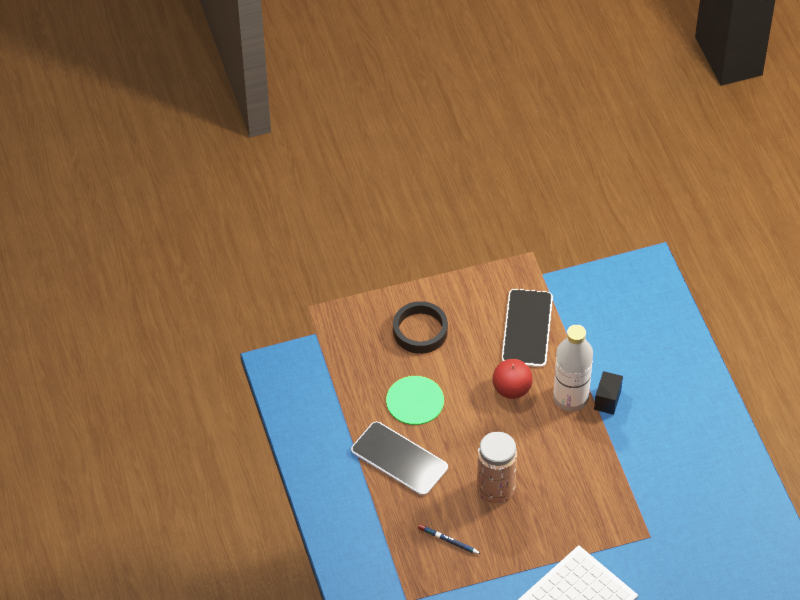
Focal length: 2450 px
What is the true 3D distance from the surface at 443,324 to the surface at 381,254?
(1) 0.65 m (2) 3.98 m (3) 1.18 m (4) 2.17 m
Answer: (3)
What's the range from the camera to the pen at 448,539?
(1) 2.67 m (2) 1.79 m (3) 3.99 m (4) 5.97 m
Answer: (3)
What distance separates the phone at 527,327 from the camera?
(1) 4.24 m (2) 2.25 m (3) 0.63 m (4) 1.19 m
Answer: (1)
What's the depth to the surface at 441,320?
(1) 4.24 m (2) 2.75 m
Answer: (1)
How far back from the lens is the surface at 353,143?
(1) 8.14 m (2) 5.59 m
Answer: (2)
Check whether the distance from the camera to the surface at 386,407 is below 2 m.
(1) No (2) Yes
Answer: (1)
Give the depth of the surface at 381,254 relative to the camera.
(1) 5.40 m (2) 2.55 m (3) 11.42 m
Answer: (1)
